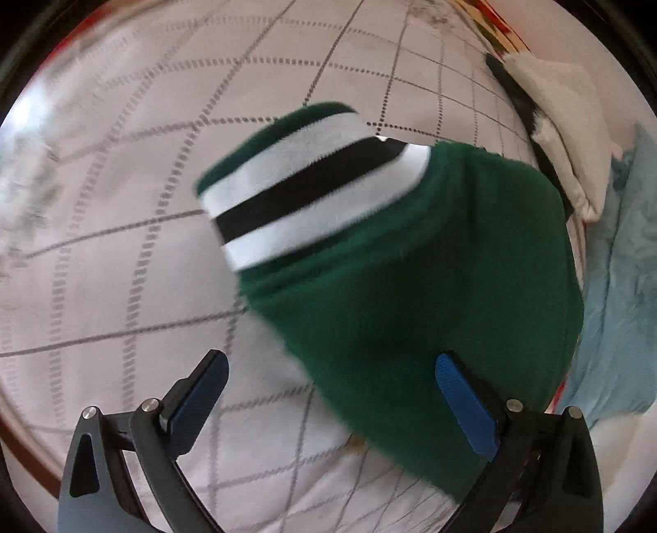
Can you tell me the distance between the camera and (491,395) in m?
0.07

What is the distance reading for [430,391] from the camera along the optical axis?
0.373 feet

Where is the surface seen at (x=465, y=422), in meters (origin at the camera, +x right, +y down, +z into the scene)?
(0.051, 0.054, 0.075)

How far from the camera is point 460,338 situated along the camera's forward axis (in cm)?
11.6

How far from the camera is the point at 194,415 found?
7.4 cm

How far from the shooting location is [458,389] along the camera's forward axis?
0.280 feet

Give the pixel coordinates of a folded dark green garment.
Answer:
(411, 283)

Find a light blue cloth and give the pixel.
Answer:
(616, 295)

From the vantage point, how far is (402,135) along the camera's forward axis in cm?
18.7

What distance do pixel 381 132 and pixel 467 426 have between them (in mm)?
203

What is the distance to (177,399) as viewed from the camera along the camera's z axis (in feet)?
0.23

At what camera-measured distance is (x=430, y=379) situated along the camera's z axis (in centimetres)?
11.4

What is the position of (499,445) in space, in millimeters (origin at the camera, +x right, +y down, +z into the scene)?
(50, 50, 51)

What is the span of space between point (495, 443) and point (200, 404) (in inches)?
4.07
